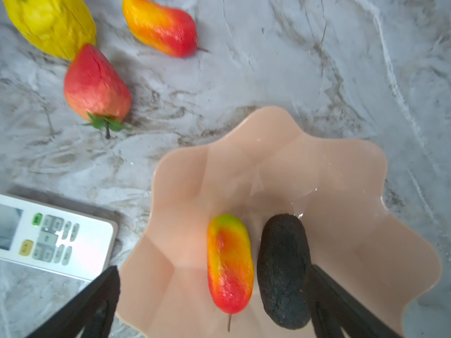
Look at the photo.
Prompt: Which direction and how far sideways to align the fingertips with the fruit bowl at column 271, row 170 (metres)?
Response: Right: 0.061 m.

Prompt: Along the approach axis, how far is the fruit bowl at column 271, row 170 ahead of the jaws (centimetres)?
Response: 11.1 cm.

